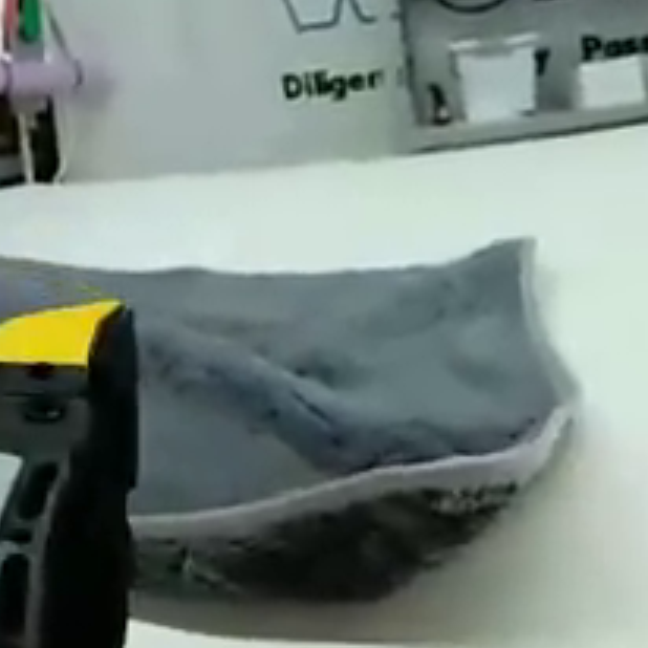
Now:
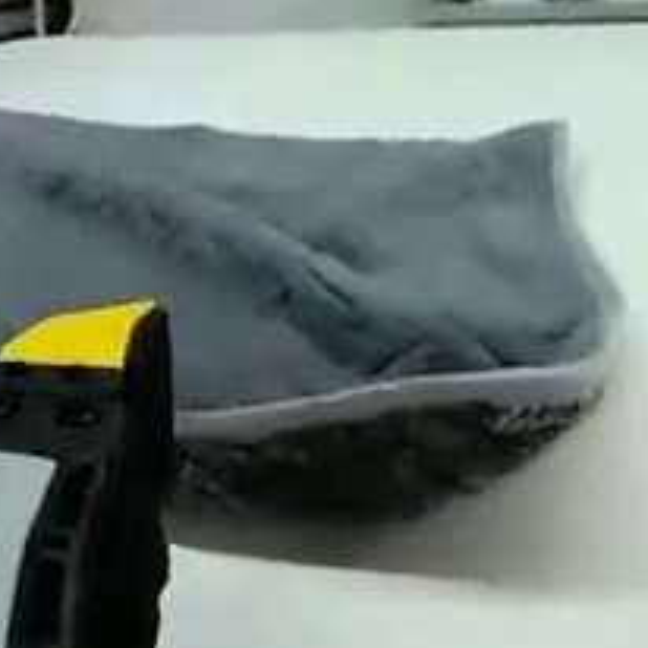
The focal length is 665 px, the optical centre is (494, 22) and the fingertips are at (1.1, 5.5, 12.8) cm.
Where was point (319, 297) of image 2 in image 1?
[301, 416]
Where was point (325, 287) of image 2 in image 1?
[307, 407]
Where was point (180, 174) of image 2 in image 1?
[173, 313]
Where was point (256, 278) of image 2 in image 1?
[246, 400]
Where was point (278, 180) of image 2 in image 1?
[265, 313]
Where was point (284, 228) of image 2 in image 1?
[271, 356]
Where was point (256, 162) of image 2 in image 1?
[244, 298]
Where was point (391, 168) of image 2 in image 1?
[370, 295]
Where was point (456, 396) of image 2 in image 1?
[412, 483]
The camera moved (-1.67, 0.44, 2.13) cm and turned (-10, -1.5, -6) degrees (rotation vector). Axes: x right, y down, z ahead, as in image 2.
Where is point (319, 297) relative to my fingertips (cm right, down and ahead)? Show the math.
In image 1: (301, 416)
Lens distortion: too large to triangulate
Estimated depth ~ 19.0 cm
Right of the camera ~ -5.5 cm
Down from the camera ~ 8.6 cm
From the fingertips = (right, down, depth) - fingertips = (-5.5, 8.6, 19.0) - (1.1, 5.5, 12.8) = (-6.6, 3.1, 6.2) cm
Between the fingers? no
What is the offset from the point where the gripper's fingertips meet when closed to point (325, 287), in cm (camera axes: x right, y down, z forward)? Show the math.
In image 1: (307, 407)
Lens distortion: too large to triangulate
Estimated depth ~ 19.3 cm
Right of the camera ~ -5.3 cm
Down from the camera ~ 8.4 cm
From the fingertips = (right, down, depth) - fingertips = (-5.3, 8.4, 19.3) - (1.1, 5.5, 12.8) = (-6.4, 2.9, 6.5) cm
Between the fingers? no
